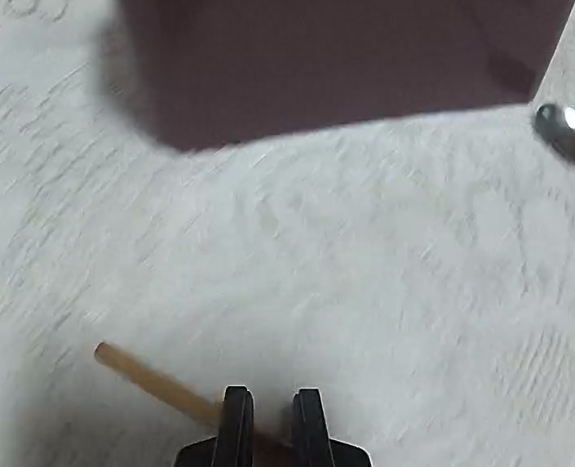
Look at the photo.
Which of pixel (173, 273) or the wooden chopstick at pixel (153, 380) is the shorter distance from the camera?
Pretty sure it's the wooden chopstick at pixel (153, 380).
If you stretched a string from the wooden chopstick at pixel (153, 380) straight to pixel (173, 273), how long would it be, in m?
Around 0.036 m, point to point.
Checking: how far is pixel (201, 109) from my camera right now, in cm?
Looks like 16.3 cm.
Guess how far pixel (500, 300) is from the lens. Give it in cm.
I'd say 15.1 cm.
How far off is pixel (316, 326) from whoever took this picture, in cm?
Around 14.5 cm.
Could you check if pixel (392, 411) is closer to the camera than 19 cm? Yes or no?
Yes
